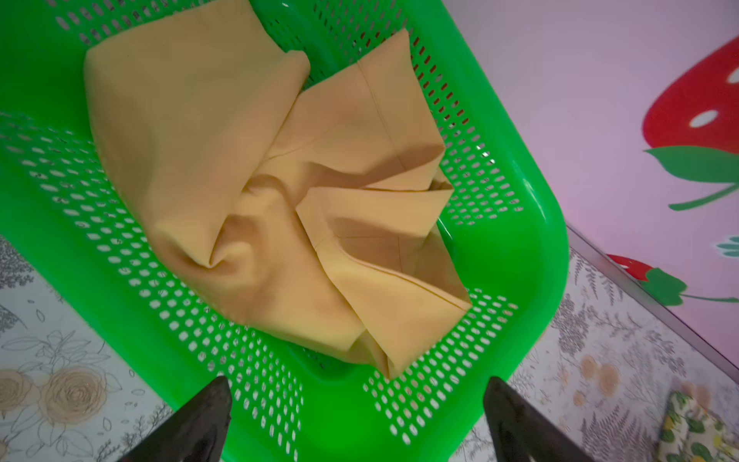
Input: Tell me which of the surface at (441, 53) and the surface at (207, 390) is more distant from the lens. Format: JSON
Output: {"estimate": "surface at (441, 53)"}
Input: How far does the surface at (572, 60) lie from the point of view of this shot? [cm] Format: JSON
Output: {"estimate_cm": 18}
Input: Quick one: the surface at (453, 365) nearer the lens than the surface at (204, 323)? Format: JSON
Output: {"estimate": false}
